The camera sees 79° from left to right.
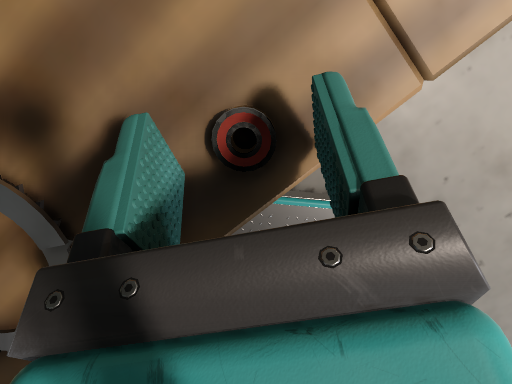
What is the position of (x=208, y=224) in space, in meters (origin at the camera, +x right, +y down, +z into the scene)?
(-0.026, 0.017, 0.168)

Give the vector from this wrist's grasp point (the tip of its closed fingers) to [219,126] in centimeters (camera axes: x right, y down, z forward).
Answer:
(-1.0, -0.5, 1.3)

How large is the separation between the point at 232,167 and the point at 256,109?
29 mm

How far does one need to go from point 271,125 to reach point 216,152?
0.093ft

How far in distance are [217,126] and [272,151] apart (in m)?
0.03

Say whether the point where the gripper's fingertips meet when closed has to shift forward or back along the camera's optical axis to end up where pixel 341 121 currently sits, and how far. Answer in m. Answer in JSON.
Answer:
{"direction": "back", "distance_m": 0.036}

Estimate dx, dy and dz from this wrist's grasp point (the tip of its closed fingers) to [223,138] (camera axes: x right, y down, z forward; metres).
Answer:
(-0.008, 0.000, 0.016)

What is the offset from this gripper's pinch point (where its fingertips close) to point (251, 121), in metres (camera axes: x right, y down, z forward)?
(0.005, -0.007, 0.013)

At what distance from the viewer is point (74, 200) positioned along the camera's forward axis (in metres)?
0.17

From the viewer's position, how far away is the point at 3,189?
0.16 m

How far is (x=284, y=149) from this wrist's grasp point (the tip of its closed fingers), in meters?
0.03

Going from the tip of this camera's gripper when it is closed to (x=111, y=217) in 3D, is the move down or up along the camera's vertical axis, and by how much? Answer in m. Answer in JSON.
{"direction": "down", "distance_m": 0.032}

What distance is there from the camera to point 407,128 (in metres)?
1.00

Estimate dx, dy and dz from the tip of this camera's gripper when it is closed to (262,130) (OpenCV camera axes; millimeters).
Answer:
(10, -3, 14)

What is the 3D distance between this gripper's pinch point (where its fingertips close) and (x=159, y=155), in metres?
0.03

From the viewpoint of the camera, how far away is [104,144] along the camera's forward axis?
0.510ft

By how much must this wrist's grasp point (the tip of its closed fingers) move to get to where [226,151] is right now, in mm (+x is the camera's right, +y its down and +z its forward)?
(-7, 6, 18)

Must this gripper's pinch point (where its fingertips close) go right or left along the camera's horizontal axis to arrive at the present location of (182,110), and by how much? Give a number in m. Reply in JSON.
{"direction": "left", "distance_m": 0.028}

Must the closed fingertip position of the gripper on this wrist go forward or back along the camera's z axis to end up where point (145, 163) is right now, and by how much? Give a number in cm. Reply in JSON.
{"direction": "back", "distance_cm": 2.3}

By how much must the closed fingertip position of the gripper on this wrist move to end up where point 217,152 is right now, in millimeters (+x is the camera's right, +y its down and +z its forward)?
(-11, 7, 18)
